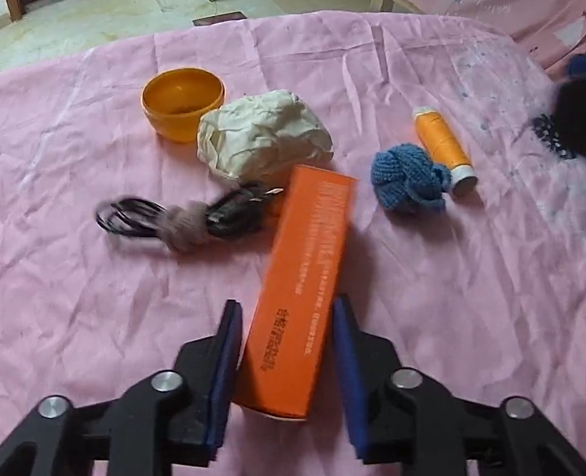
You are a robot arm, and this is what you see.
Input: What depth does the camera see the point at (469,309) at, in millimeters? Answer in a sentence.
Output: The camera is separated from the point at (469,309) by 147 mm.
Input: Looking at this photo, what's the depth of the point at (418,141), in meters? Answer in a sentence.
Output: Measured from the camera, the point at (418,141) is 0.196 m away.
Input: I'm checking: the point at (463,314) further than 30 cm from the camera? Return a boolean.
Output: false
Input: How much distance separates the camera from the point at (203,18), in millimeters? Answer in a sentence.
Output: The point at (203,18) has a depth from the camera of 1610 mm.
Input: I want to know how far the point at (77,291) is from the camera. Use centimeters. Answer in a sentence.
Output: The depth of the point at (77,291) is 13.1 cm.
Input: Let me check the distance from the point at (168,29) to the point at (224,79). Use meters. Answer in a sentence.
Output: The distance from the point at (168,29) to the point at (224,79) is 1.701 m.
